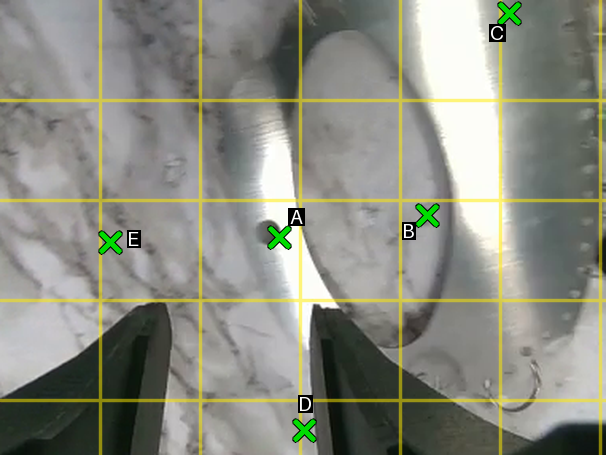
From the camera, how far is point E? 22.1 centimeters
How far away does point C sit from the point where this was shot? 19.5 centimeters
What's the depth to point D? 25.9 centimeters
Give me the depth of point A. 22.3 centimeters
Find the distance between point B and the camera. 22.1 centimeters
